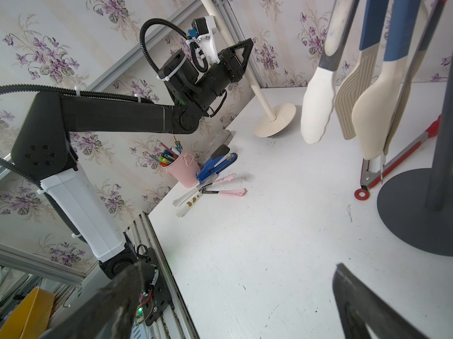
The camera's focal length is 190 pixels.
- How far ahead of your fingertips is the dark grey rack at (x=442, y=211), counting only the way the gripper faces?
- about 0.167 m
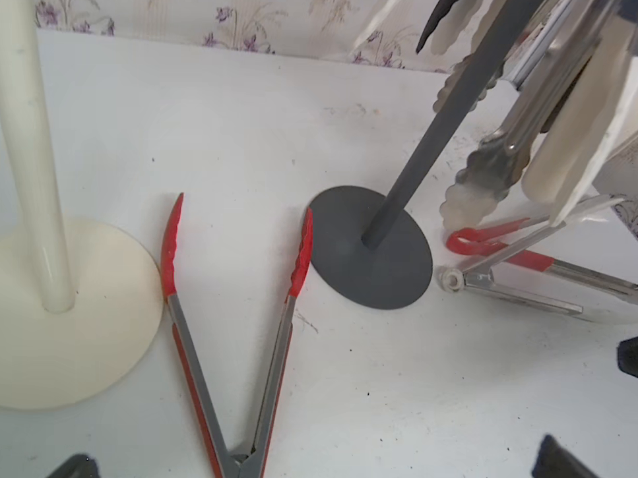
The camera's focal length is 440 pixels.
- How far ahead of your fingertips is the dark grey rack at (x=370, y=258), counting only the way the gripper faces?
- about 0.308 m
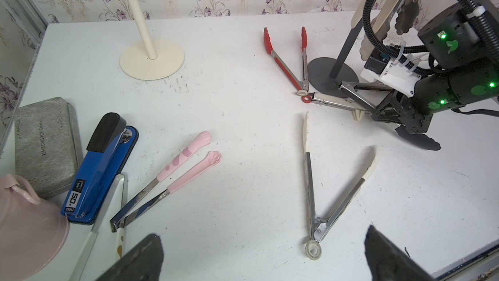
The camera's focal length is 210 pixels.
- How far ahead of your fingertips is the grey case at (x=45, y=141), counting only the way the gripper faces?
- about 0.210 m
